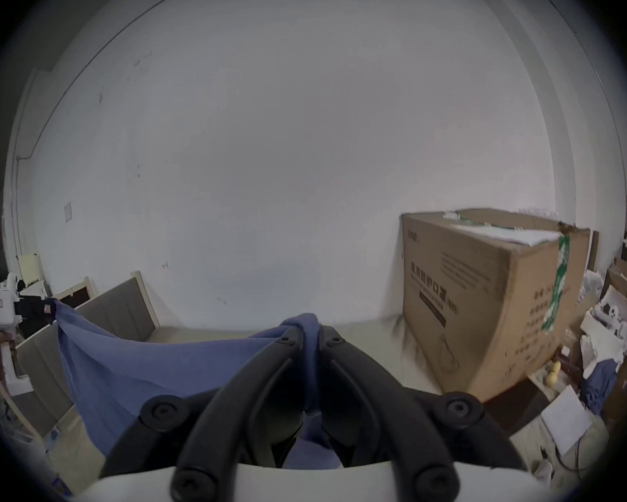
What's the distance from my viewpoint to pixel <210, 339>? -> 92.4 centimeters from the camera.
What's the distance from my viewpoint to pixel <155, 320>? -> 103.0 centimeters from the camera.
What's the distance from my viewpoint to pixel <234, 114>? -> 74.7 centimeters from the camera.
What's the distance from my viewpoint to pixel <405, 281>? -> 89.4 centimeters from the camera.
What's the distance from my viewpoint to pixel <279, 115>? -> 74.8 centimeters from the camera.
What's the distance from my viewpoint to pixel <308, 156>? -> 79.7 centimeters from the camera.
